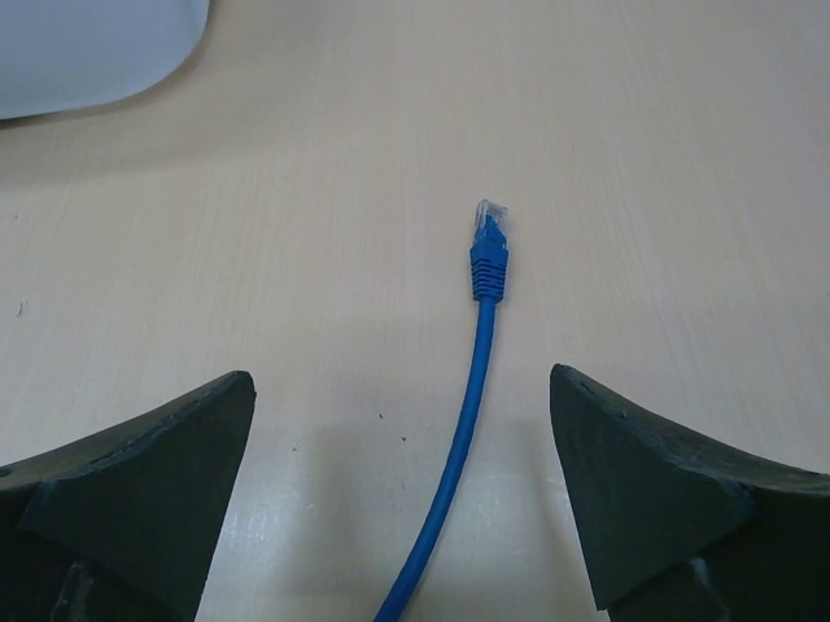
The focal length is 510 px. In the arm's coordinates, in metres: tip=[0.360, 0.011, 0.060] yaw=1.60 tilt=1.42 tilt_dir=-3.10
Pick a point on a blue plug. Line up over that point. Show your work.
Blue plug: at (488, 239)
Spot straight below the gripper: (411, 423)
Error right in the image ≈ 0.032 m
Error up in the image ≈ 0.072 m
Image right, in the arm's axes = (cos(yaw), sin(yaw)) = (cos(1.60), sin(1.60)) = (-0.029, 1.000)
Image up, in the arm's axes = (-sin(yaw), cos(yaw)) = (-1.000, -0.029)
Move = error right * image right + error up * image up = 0.032 * (-0.029, 1.000) + 0.072 * (-1.000, -0.029) = (-0.073, 0.030) m
Goal = tip + move = (0.360, 0.011) + (-0.073, 0.030) = (0.287, 0.041) m
Distance to move = sqrt((-0.073)^2 + 0.030^2) = 0.079 m
Already lined up (within 0.02 m)? 0.079 >= 0.02, so no
